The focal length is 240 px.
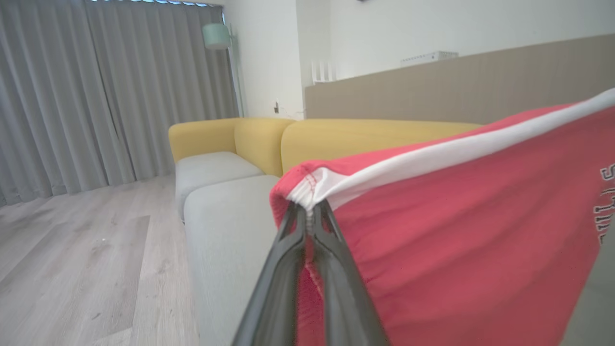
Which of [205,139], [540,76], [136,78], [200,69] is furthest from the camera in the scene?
[200,69]

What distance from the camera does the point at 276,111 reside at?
220.7cm

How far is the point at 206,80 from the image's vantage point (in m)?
3.15

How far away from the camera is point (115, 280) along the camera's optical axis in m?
1.14

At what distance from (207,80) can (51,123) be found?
178.5 cm

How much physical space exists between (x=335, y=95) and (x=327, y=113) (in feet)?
0.44

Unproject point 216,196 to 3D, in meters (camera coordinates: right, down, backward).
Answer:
(-0.445, 0.065, -1.139)

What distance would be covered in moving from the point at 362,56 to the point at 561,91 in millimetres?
1130

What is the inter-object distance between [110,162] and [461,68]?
355.6cm

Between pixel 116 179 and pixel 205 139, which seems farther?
pixel 116 179

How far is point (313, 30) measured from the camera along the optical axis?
1.64 meters

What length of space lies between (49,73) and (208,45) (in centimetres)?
168.5

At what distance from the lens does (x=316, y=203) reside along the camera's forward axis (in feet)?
0.31

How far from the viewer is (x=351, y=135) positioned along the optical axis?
3.046ft

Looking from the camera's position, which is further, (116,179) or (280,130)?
(116,179)

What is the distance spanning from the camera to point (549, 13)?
0.72m

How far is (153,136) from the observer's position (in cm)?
297.6

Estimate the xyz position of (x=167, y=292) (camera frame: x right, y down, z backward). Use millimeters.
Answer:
(-634, 497, -1040)

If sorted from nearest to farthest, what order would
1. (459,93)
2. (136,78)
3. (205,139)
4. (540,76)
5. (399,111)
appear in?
(540,76)
(459,93)
(399,111)
(205,139)
(136,78)

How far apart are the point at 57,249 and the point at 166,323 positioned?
48.15 inches

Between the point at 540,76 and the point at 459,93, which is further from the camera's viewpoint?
the point at 459,93

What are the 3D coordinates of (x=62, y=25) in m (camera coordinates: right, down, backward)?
(-2.594, -1.672, -2.274)

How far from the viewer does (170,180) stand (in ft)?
9.25
